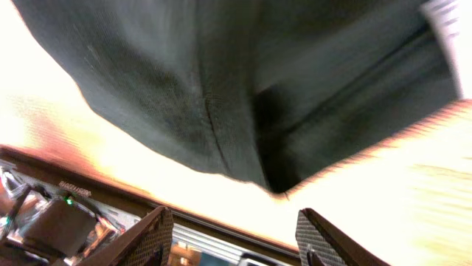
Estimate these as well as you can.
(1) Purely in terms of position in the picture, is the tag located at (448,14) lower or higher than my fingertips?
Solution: higher
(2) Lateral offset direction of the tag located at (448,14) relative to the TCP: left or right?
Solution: right
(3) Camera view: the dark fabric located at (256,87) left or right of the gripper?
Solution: right
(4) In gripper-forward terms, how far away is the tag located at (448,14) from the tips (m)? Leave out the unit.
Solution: 0.035
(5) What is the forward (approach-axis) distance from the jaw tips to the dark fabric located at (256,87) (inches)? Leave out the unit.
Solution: 2.8
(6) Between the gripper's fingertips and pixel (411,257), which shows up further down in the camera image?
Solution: pixel (411,257)
